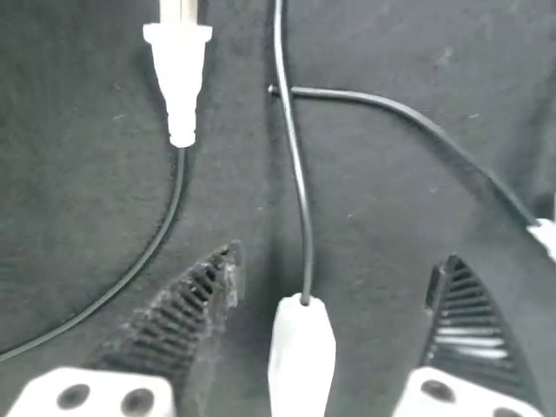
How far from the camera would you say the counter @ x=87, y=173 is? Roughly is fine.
15 centimeters
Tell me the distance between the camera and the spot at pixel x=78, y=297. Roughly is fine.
17 centimeters
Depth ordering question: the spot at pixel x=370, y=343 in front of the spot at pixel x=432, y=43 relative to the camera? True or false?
False
